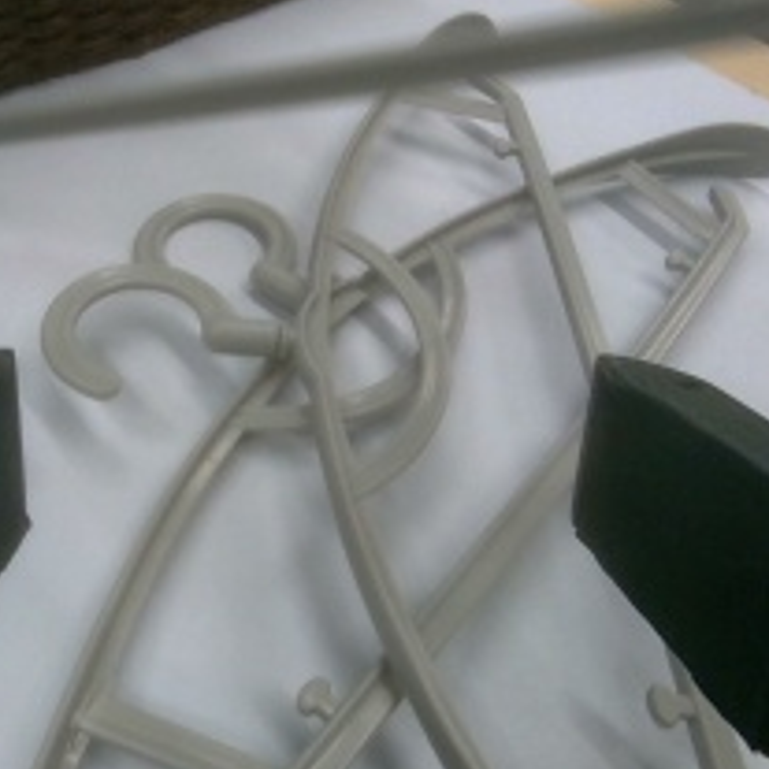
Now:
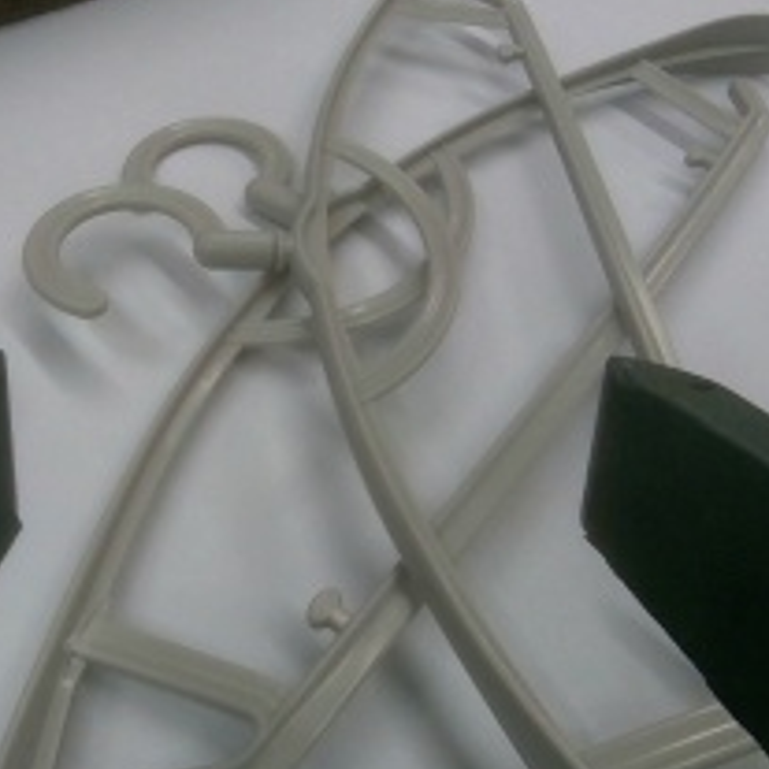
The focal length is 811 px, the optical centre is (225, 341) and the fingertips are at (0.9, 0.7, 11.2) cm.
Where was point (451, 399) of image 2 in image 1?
[439, 493]
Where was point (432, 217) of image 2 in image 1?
[425, 308]
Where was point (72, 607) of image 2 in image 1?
[79, 684]
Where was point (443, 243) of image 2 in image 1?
[436, 334]
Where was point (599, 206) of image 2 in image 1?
[581, 302]
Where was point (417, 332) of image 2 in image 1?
[413, 421]
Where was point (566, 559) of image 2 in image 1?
[540, 655]
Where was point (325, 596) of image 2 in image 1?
[314, 685]
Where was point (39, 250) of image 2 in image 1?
[55, 328]
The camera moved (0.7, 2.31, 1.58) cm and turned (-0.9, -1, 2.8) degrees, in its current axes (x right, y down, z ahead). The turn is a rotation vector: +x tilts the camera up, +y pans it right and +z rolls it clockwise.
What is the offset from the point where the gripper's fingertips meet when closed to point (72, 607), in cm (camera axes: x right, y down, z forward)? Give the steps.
Same point in image 1: (79, 684)
Lens distortion: small
Corrected for the turn = (79, 684) rotated by (0.9, 1, -2.8) degrees = (111, 674)
Parallax in y = 674 - 607 = 67 px
Pixels from centre = 674 - 341 = 333 px
Depth = (focal length × move down - pixels from centre × move ahead) / parallax = (811 × 2.31 - 333 × 1.58) / 67 = (1873.41 - 526.14) / 67 = 1347.27 / 67 = 20.1 cm
Right of the camera = (x - centre x) × depth / focal length = (72 - 225) × 20.1 / 811 = -3.8 cm
Down from the camera = (y - centre y) × depth / focal length = (607 - 341) × 20.1 / 811 = 6.6 cm
From the fingertips = (right, down, depth) - fingertips = (-3.8, 6.6, 20.1) - (0.9, 0.7, 11.2) = (-4.7, 5.9, 8.9) cm
If I closed now, would that point be between the fingertips? no
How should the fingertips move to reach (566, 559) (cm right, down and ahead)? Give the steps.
Same point in image 1: (540, 655)
Lens distortion: small
Corrected for the turn = (540, 655) rotated by (0.9, 1, -2.8) degrees = (569, 627)
Parallax in y = 627 - 559 = 68 px
Pixels from centre = 627 - 341 = 286 px
Depth = (focal length × move down - pixels from centre × move ahead) / parallax = (811 × 2.31 - 286 × 1.58) / 68 = (1873.41 - 451.88) / 68 = 1421.53 / 68 = 20.9 cm
Right of the camera = (x - centre x) × depth / focal length = (566 - 225) × 20.9 / 811 = 8.8 cm
Down from the camera = (y - centre y) × depth / focal length = (559 - 341) × 20.9 / 811 = 5.6 cm
From the fingertips = (right, down, depth) - fingertips = (8.8, 5.6, 20.9) - (0.9, 0.7, 11.2) = (7.9, 4.9, 9.7) cm
If I closed now, would that point be between the fingertips? no
